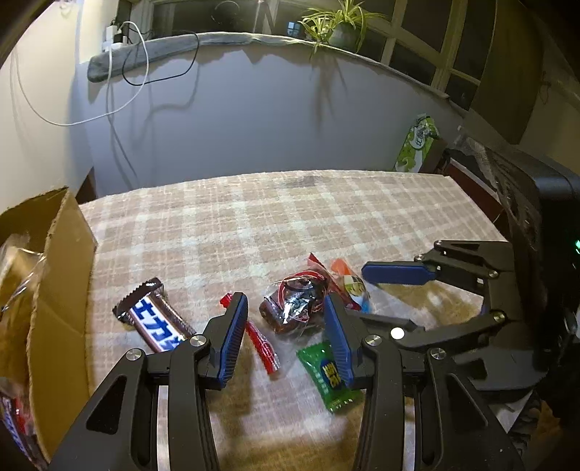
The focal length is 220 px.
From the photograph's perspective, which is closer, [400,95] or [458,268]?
[458,268]

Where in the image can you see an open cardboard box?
(61, 290)

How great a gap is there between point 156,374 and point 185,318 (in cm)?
7.2

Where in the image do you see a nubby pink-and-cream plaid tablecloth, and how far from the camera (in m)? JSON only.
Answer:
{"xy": [253, 225], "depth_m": 0.196}

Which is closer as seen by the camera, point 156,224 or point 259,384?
point 259,384

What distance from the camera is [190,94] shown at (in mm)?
437

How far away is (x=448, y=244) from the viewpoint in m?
0.142

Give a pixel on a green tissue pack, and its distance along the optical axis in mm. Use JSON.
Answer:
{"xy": [416, 144], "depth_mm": 713}

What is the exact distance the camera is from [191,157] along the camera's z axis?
22.59 inches

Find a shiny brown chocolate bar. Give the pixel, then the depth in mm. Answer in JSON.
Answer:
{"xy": [156, 319], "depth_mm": 108}

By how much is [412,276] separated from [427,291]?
5.4cm

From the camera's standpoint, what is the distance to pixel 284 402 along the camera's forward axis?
4.14 inches

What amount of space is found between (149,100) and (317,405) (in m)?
0.649

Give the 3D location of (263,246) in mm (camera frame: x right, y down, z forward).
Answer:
(-18, 4, 182)

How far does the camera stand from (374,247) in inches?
7.95

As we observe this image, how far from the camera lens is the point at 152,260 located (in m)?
0.153

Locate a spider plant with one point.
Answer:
(339, 19)

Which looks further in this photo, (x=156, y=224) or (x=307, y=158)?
(x=307, y=158)

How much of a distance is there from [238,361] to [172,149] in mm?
601

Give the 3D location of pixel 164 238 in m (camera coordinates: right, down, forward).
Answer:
(-0.102, -0.002, 0.169)

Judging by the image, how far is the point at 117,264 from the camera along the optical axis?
0.472 ft

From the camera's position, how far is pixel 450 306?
0.546 feet

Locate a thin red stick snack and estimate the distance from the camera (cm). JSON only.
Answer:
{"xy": [261, 344], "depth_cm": 12.1}
